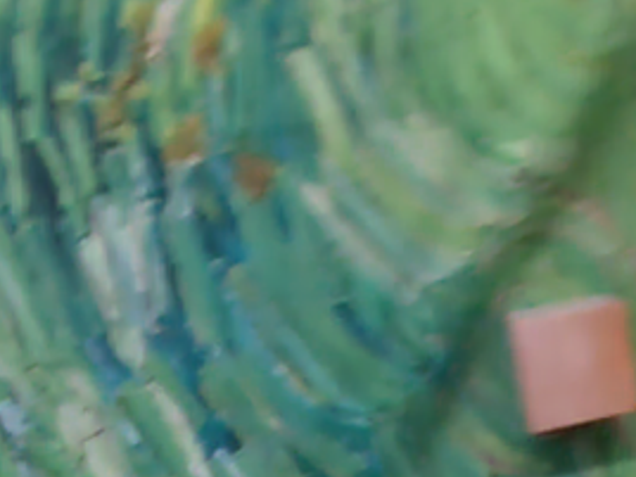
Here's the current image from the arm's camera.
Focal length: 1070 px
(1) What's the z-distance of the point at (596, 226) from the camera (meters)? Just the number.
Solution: 0.313
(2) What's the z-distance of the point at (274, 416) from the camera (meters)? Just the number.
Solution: 0.318
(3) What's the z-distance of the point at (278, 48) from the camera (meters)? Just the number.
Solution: 0.319
